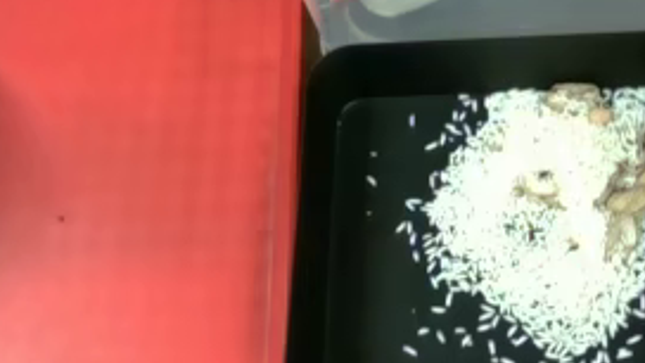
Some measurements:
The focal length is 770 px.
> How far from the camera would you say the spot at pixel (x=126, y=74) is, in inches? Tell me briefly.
The spot at pixel (x=126, y=74) sits 18.1 inches from the camera.
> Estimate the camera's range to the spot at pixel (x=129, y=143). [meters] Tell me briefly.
The distance between the lens and the spot at pixel (x=129, y=143) is 0.442 meters.
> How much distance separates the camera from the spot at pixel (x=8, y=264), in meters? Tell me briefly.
The estimated depth of the spot at pixel (x=8, y=264) from the camera is 0.426 meters.
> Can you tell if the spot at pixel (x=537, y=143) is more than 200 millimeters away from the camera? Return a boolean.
true
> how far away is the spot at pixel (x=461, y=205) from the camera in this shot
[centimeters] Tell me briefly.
The range from the camera to the spot at pixel (x=461, y=205) is 39.2 centimeters.
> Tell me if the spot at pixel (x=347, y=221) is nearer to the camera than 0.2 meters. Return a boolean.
false
